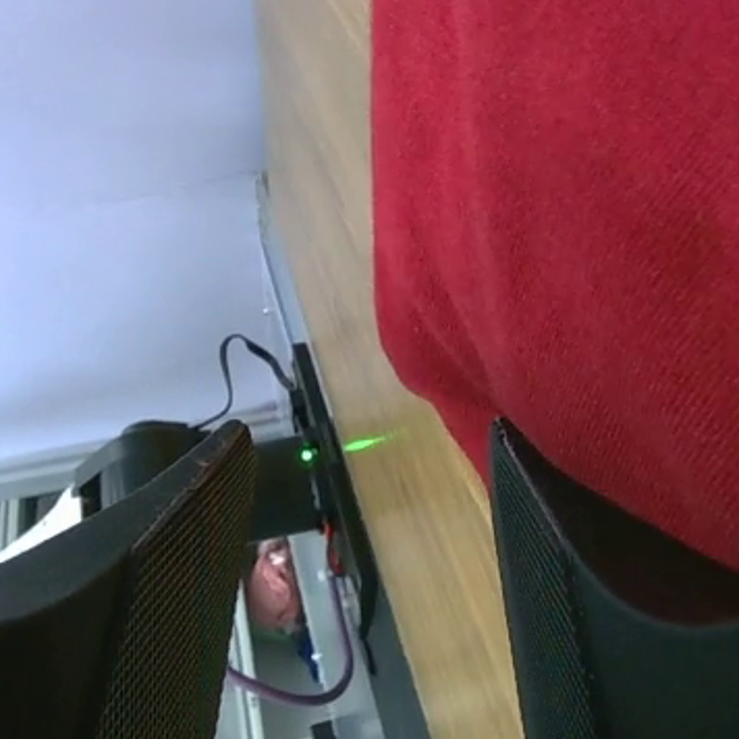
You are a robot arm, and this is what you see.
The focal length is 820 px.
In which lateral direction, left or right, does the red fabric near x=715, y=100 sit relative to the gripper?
right
